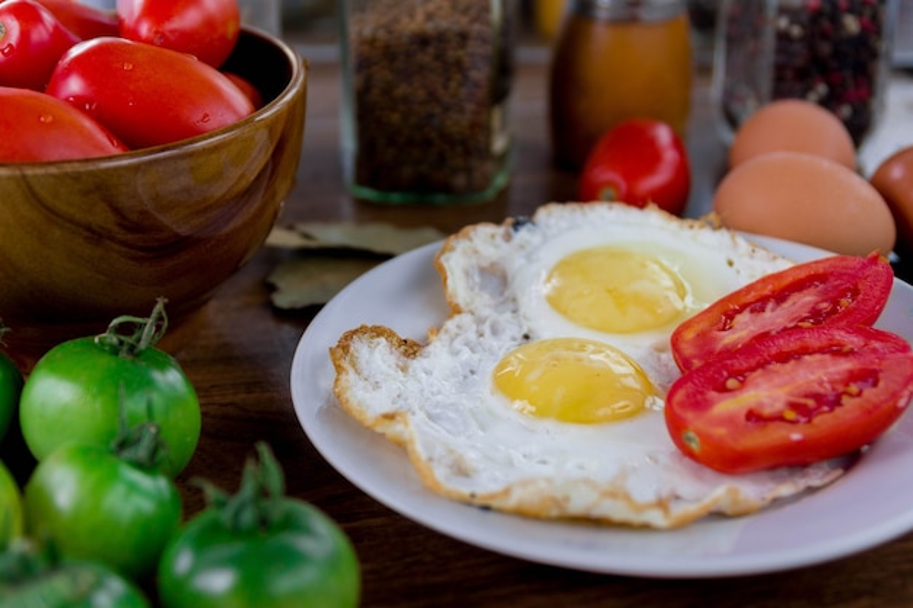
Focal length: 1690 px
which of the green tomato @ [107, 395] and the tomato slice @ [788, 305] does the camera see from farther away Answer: The tomato slice.
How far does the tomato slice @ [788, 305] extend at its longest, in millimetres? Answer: 68 millimetres.
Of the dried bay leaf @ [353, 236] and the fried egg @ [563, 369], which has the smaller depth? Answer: The fried egg.
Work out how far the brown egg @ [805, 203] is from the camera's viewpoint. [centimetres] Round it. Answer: 57 centimetres.
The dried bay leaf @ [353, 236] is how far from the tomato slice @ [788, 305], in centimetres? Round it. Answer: 19 centimetres.
